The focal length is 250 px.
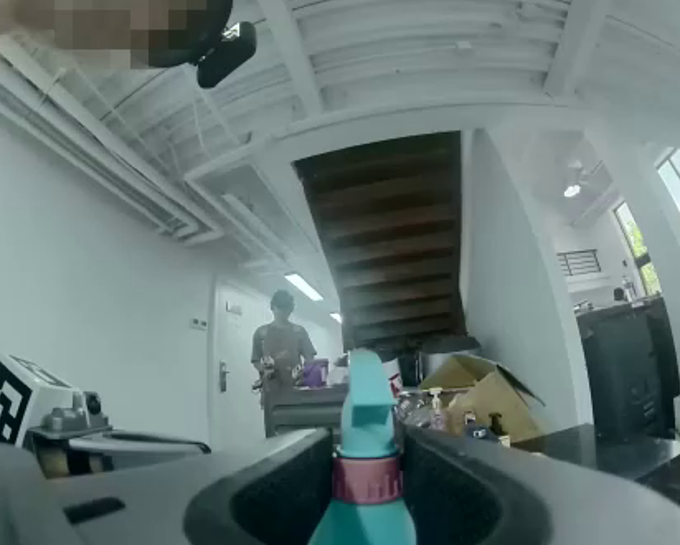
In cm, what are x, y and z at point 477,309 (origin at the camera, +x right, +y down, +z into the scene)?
(126.2, 31.9, 206.2)

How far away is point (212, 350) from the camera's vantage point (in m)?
2.234

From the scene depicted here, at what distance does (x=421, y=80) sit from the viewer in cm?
136.0

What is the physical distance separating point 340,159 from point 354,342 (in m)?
1.867

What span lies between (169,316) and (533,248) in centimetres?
263.2

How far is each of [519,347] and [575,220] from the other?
343.8cm

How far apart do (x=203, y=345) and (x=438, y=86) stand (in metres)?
2.768

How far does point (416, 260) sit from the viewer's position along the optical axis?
7.492ft

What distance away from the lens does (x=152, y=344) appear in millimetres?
1692

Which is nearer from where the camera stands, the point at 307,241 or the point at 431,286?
the point at 431,286

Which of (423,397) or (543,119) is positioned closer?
(423,397)

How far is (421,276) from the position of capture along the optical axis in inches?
89.26

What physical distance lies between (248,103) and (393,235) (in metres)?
1.476

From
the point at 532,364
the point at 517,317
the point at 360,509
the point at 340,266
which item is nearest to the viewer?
the point at 360,509

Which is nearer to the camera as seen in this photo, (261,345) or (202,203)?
(261,345)

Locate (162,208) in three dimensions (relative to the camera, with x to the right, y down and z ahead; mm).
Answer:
(-1471, -557, 1892)

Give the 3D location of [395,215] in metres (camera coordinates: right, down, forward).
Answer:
(0.451, -0.480, 2.042)

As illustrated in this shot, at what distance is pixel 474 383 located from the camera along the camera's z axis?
1121mm

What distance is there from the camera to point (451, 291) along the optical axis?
7.504 feet

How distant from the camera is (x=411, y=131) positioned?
1.481m

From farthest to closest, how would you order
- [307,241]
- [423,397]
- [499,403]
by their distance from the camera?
1. [307,241]
2. [423,397]
3. [499,403]

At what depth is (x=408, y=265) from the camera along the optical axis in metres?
2.295

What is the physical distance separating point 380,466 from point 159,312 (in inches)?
90.78
